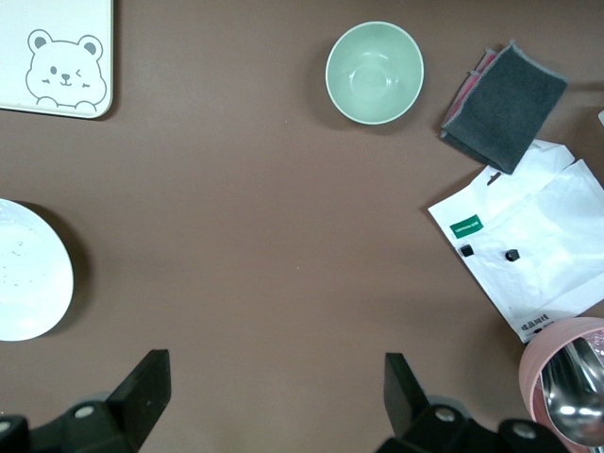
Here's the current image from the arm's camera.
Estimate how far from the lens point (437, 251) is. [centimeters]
54.4
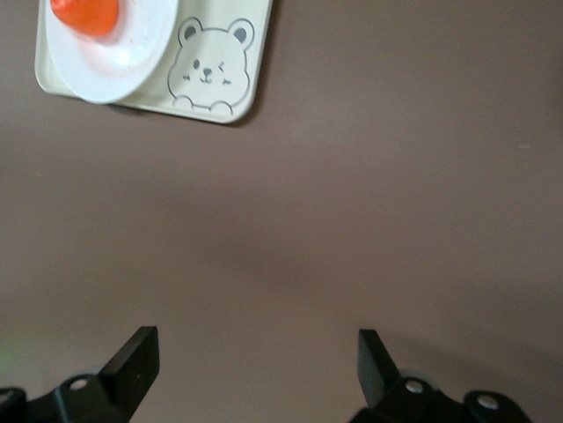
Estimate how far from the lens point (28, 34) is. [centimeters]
52.4
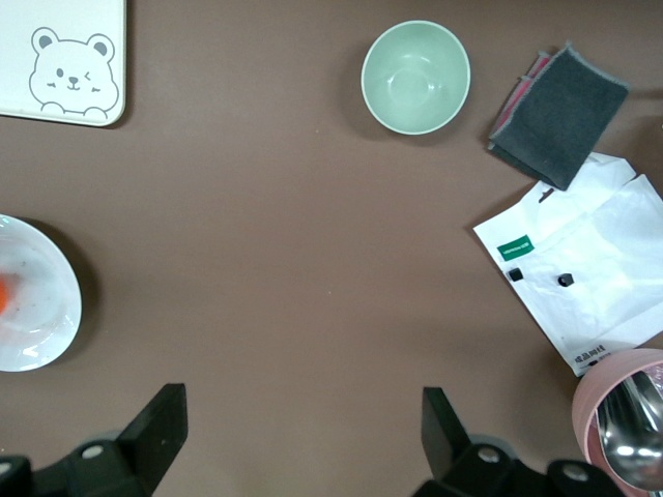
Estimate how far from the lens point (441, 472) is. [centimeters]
11.8
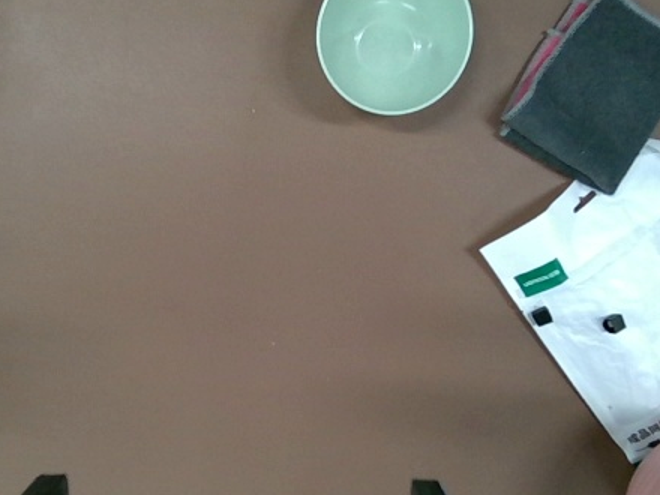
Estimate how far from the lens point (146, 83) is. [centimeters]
51.1
